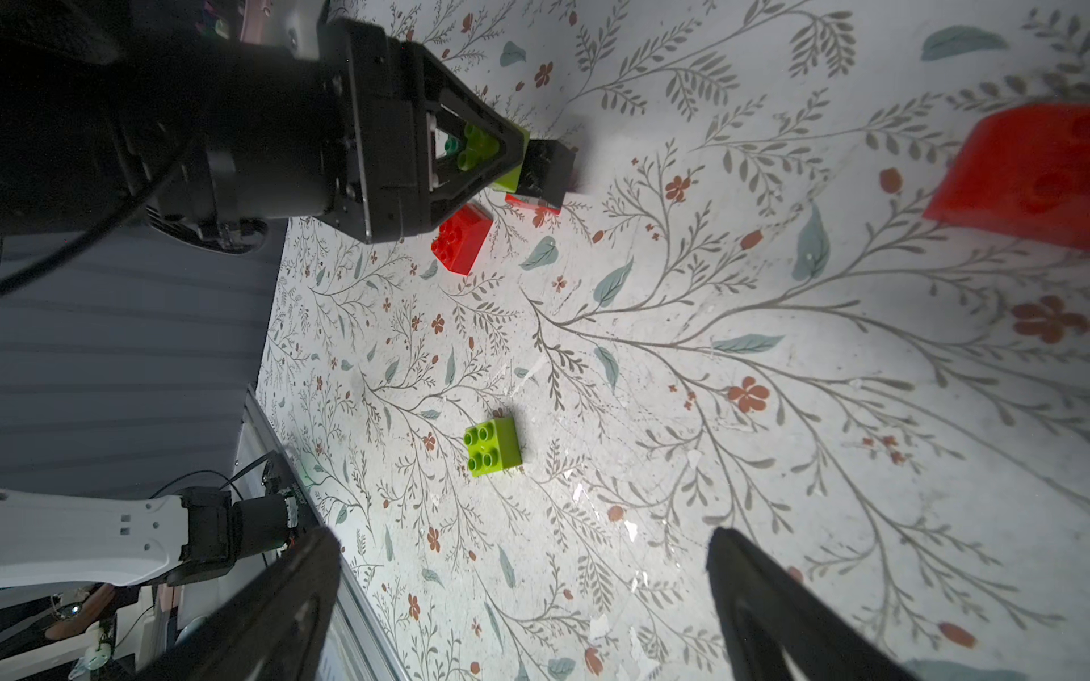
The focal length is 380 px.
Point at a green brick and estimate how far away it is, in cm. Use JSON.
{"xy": [494, 450], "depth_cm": 25.7}
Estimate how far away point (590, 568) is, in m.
0.225
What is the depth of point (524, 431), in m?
0.266
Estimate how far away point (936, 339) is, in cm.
14.1
